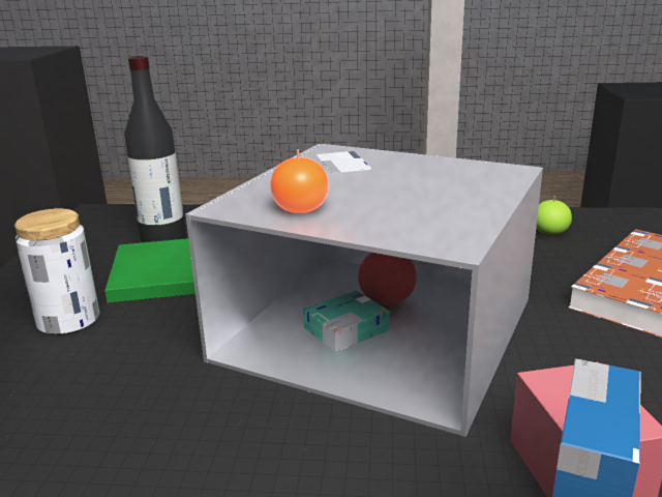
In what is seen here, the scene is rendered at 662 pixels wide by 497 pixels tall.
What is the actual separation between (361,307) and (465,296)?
0.545 feet

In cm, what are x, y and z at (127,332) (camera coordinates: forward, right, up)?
(84.0, -26.2, -10.9)

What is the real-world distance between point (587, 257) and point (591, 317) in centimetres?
19.2

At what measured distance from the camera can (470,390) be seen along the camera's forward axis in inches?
24.58

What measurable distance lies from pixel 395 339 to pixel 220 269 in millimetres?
228

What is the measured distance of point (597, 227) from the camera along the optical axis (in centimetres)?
112.0

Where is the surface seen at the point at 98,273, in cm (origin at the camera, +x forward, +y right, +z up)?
(100.1, -35.6, -3.9)

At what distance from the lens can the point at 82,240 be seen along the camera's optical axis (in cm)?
81.9

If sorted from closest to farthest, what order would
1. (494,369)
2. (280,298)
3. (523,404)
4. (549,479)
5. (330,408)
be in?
(549,479), (523,404), (330,408), (494,369), (280,298)

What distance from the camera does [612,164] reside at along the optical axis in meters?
2.481

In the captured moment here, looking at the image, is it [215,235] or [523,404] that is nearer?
[523,404]

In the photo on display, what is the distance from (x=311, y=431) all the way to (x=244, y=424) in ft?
0.232

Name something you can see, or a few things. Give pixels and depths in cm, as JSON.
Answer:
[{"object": "box", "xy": [345, 320], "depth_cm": 78.8}, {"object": "jar", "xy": [57, 270], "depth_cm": 79.8}, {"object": "card", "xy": [342, 162], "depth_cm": 86.0}, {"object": "bottle", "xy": [152, 162], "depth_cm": 103.1}]

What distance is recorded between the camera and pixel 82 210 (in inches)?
49.55

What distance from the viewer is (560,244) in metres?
1.057

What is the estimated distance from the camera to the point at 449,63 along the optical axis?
2.572 metres

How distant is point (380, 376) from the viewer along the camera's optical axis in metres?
0.730

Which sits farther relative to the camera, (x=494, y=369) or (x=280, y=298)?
(x=280, y=298)
